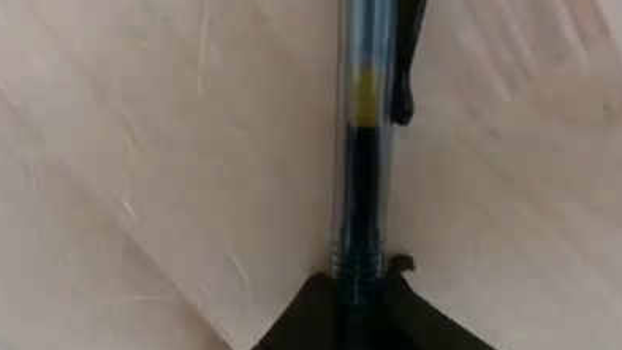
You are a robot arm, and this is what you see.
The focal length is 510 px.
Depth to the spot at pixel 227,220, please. The camera is 103 mm from the spot at pixel 227,220.
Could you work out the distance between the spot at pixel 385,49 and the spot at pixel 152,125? Close to 45 mm.
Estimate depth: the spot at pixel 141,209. Approximately 101 mm.
